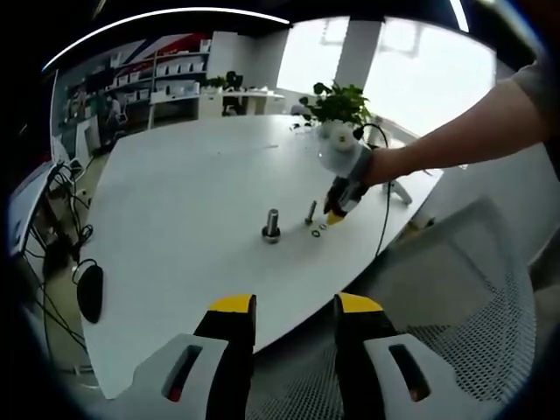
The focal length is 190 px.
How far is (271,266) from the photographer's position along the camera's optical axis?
31.3 cm

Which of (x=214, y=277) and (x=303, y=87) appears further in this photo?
(x=303, y=87)

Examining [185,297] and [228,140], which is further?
[228,140]

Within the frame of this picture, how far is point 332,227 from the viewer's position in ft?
1.384

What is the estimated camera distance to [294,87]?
11.469ft

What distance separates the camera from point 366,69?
200.3cm

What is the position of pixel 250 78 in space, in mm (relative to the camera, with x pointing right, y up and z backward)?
(-1169, 3863, -4188)

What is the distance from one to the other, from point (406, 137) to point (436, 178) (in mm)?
1512

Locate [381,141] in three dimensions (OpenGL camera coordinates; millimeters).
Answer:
(680, 548, -1219)

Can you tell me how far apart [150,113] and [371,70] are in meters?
3.570

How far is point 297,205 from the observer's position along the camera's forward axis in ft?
1.507

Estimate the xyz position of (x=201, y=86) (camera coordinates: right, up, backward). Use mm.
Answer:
(-1727, 2444, -2634)

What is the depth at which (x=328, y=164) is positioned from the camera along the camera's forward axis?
286 millimetres

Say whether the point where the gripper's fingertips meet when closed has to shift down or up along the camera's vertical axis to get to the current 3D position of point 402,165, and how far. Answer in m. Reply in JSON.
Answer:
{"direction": "up", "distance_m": 0.129}

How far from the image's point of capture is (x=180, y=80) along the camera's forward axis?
3.379 m

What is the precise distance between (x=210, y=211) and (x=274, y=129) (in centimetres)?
74.9

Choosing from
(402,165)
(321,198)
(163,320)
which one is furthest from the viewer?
(321,198)

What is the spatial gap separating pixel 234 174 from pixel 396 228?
19.55 inches

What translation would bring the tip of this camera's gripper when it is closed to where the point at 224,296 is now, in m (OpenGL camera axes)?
(-0.100, -0.076, -0.126)

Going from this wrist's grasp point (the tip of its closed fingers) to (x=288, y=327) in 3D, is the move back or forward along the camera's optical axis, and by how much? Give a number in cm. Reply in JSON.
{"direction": "forward", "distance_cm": 11.1}

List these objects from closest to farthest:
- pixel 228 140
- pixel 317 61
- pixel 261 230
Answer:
pixel 261 230
pixel 228 140
pixel 317 61

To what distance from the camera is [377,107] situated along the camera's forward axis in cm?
223.5

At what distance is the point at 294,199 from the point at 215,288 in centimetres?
29.7

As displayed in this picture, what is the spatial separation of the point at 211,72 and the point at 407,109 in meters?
4.962

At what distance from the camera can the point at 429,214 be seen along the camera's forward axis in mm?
1943

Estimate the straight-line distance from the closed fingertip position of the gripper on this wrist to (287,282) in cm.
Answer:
18.2
